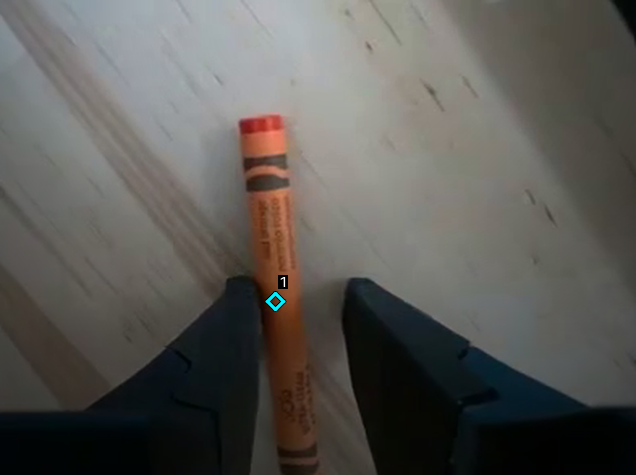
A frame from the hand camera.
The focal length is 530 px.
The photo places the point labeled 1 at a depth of 0.10 m.
